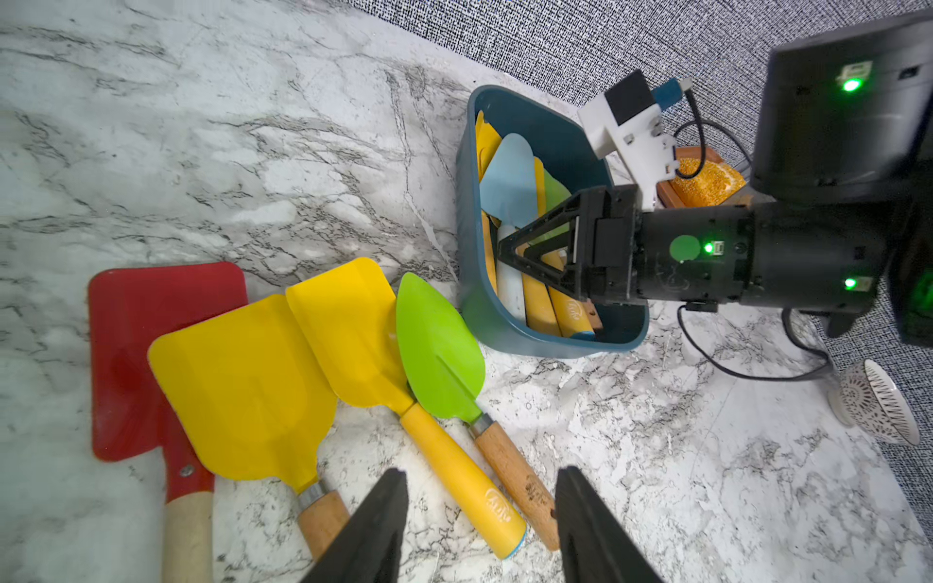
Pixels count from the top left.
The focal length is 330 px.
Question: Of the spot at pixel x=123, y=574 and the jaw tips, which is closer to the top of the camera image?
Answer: the jaw tips

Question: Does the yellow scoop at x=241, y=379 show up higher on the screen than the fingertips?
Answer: yes

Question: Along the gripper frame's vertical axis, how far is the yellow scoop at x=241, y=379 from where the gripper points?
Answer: down by 1.1 inches

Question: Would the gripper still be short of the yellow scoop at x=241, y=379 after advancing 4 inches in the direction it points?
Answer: no

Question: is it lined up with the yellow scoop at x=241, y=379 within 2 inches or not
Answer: no

